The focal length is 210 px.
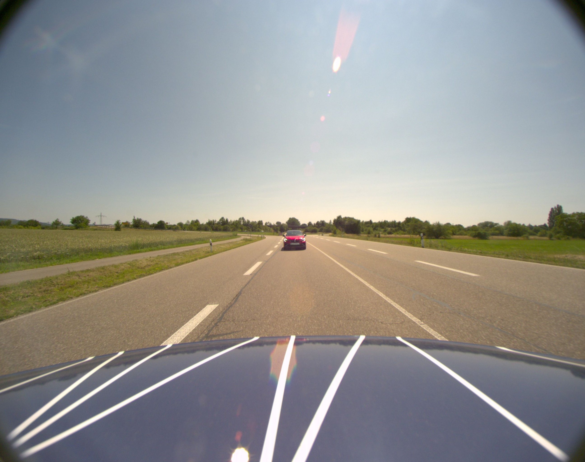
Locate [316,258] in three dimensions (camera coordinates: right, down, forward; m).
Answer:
(1.32, 1.45, 11.77)

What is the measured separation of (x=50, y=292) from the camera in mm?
6637

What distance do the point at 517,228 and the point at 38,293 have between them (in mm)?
120121

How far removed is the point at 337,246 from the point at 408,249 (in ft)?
20.2

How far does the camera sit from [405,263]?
9362mm

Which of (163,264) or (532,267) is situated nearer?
(532,267)

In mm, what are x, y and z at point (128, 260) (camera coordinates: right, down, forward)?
(-10250, 1694, 12758)

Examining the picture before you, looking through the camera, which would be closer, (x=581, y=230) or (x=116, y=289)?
(x=116, y=289)

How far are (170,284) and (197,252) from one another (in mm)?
11065

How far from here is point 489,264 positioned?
28.3 feet

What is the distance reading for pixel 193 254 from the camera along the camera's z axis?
16302 mm

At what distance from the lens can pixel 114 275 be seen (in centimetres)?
894

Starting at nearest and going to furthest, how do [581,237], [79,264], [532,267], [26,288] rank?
1. [26,288]
2. [532,267]
3. [79,264]
4. [581,237]

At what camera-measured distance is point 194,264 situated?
11.0 metres

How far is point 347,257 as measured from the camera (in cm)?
1196

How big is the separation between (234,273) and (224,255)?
703cm

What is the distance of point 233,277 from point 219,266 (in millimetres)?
2827

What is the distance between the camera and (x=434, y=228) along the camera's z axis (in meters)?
69.6

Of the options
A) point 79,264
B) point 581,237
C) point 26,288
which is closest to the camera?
point 26,288

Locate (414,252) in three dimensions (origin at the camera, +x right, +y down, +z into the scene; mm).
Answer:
(7600, 1241, 12977)

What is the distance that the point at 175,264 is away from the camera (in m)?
11.1

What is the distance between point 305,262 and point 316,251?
490 centimetres

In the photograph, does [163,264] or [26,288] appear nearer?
[26,288]
